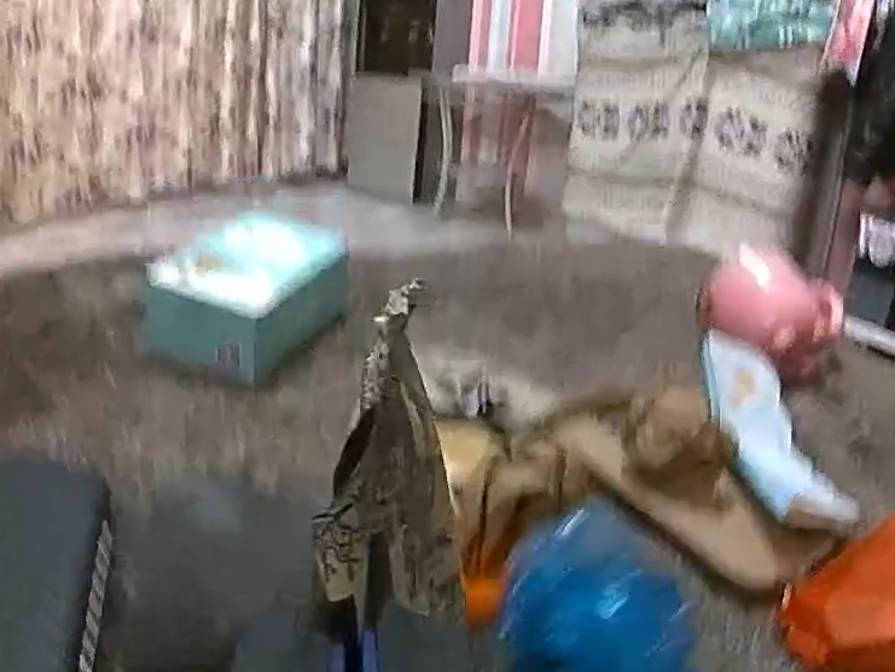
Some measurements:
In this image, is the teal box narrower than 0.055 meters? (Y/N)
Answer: N
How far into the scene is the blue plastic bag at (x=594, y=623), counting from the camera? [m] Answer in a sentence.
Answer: I'd estimate 0.179 meters.
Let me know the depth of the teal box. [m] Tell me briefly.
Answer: About 0.390 meters.
